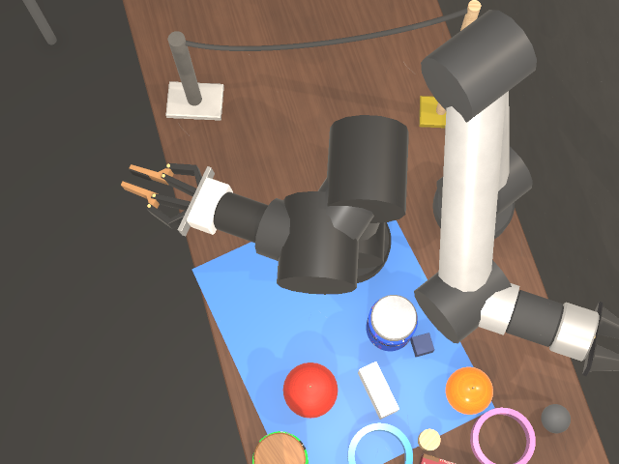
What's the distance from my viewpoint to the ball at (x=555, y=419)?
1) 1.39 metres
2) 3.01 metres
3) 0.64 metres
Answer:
1)
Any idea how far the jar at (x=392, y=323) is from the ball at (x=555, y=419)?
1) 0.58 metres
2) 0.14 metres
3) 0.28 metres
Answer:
3)
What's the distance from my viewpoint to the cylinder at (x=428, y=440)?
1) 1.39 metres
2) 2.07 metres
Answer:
1)
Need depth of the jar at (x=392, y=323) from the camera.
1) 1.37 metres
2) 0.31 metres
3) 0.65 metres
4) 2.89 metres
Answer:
1)
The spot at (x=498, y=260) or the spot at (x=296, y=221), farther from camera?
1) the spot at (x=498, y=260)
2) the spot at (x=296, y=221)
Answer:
1)
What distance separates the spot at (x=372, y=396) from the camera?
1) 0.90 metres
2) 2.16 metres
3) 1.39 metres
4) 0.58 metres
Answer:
3)
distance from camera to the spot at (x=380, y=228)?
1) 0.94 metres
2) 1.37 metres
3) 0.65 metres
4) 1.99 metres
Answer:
2)
